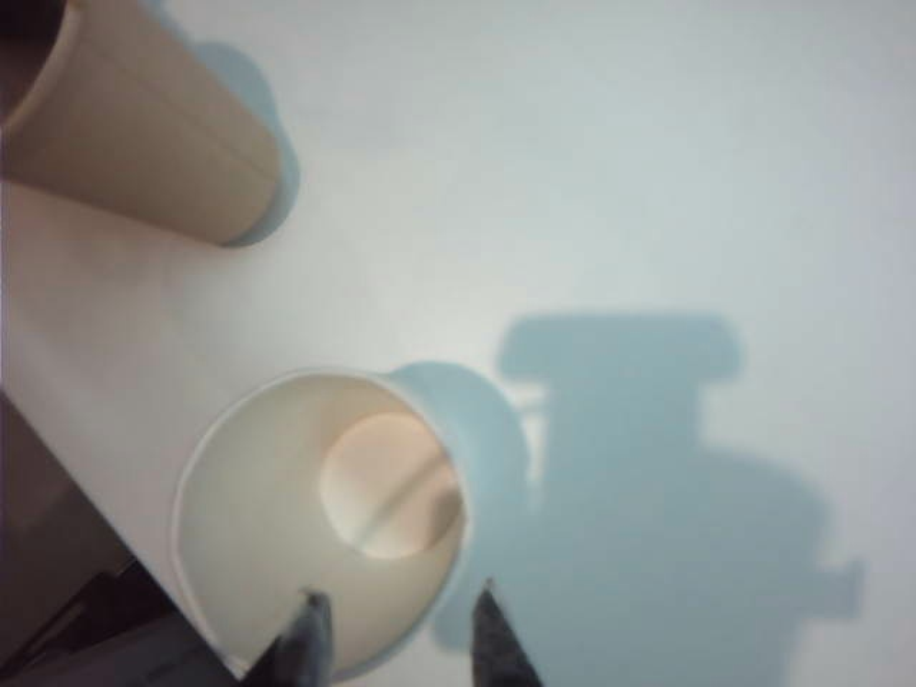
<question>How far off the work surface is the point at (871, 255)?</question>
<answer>0.0 centimetres.</answer>
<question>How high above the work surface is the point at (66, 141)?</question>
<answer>11.0 centimetres.</answer>
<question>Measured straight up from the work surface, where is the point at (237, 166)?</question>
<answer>4.3 centimetres.</answer>
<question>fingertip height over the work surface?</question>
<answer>15.5 centimetres.</answer>
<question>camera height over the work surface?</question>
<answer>25.2 centimetres.</answer>
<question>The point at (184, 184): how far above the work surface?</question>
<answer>6.3 centimetres.</answer>
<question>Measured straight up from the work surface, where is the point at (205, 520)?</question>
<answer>9.2 centimetres.</answer>
